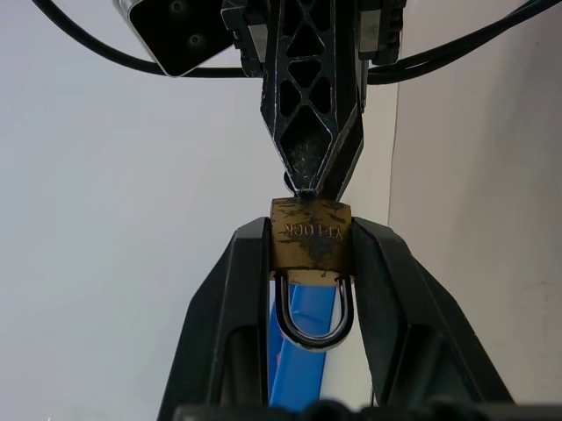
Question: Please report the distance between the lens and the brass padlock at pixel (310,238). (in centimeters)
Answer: Approximately 9.2 centimeters.

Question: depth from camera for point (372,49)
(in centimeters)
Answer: Roughly 11.4 centimeters.

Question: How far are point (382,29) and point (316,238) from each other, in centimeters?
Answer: It comes to 7.1 centimeters.

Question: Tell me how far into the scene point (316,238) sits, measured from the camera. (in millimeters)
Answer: Its depth is about 92 millimeters.

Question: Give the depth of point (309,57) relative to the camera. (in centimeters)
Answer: The camera is 9.8 centimeters from point (309,57).

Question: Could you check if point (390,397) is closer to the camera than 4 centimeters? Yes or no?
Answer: No.

